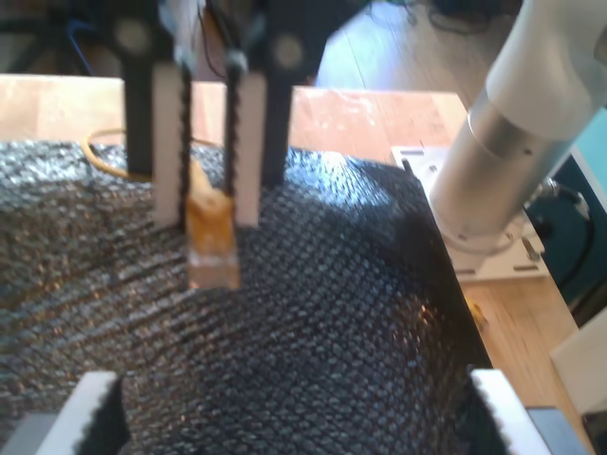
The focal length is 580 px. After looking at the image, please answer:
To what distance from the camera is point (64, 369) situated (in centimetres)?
37.2

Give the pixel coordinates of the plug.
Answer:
[211,242]

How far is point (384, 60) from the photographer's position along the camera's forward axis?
2.026 metres

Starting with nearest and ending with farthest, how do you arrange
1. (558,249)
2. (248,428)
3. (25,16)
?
1. (248,428)
2. (558,249)
3. (25,16)

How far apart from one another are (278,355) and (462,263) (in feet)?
0.868

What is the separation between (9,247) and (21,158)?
8.4 centimetres

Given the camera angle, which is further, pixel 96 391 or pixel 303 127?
pixel 303 127

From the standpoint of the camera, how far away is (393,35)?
6.990 feet

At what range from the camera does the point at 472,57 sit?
2160 mm

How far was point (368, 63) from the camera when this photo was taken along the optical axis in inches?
78.43

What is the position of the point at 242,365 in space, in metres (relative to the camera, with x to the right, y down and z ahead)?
(-0.043, 0.092, 0.397)

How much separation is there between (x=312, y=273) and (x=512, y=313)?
9.35 inches

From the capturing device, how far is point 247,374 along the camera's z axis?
39.4 centimetres

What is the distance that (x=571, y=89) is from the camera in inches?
17.77

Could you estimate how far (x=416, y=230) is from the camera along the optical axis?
1.672ft

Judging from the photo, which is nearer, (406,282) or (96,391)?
(96,391)

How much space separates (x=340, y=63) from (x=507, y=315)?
5.041 feet

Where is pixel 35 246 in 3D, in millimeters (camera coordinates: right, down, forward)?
(-190, 11, 413)
